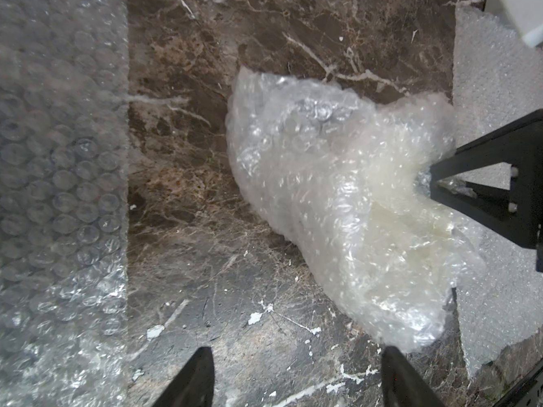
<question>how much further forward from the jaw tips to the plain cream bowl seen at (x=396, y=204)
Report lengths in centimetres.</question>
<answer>I'd say 10 cm.</answer>
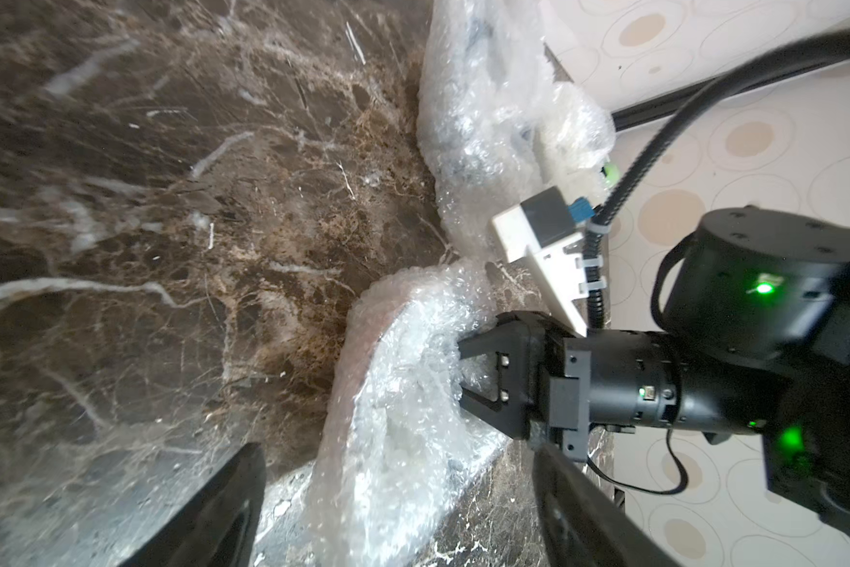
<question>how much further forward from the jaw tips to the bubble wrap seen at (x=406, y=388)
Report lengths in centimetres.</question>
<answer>I'd say 6 cm.</answer>
